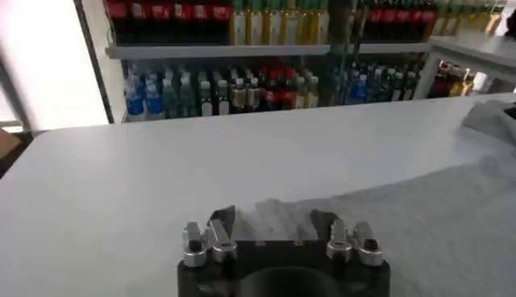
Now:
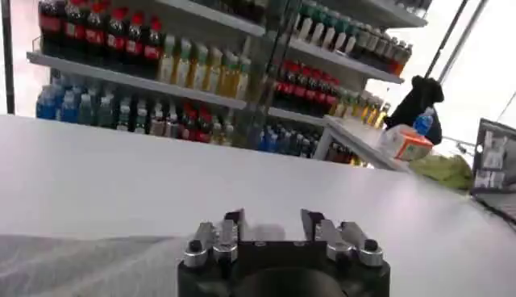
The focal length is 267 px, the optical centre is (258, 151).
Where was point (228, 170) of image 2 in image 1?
[431, 136]
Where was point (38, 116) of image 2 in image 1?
[129, 113]
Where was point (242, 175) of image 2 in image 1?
[451, 139]
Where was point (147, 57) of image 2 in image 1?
[218, 20]
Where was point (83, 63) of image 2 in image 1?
[157, 45]
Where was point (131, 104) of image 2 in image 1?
[209, 78]
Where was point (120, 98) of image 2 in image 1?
[197, 75]
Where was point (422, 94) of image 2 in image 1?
out of view
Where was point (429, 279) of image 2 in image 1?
out of view
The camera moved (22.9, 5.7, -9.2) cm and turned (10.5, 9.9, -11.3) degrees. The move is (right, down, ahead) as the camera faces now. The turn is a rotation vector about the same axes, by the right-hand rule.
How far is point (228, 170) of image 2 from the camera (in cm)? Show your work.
Match in image 1: (431, 136)
Lens distortion: small
With the camera's turn undone = (431, 136) rotated by (-10.5, -9.9, 11.3) degrees = (369, 212)
Parallax in x = 369 − 228 = 141 px
Pixels from centre = 369 − 258 = 111 px
Depth = (focal length × move right − pixels from centre × move ahead) ÷ parallax = (267 × 22.9 − 111 × (-9.2)) ÷ 141 = (6114.3 − (-1021.2)) ÷ 141 = 7135.5 ÷ 141 = 50.6 cm
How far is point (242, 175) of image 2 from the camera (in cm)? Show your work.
Match in image 1: (451, 139)
Lens distortion: small
With the camera's turn undone = (451, 139) rotated by (-10.5, -9.9, 11.3) degrees = (385, 218)
Parallax in x = 385 − 242 = 143 px
Pixels from centre = 385 − 258 = 127 px
Depth = (focal length × move right − pixels from centre × move ahead) ÷ parallax = (267 × 22.9 − 127 × (-9.2)) ÷ 143 = (6114.3 − (-1168.4)) ÷ 143 = 7282.7 ÷ 143 = 50.9 cm
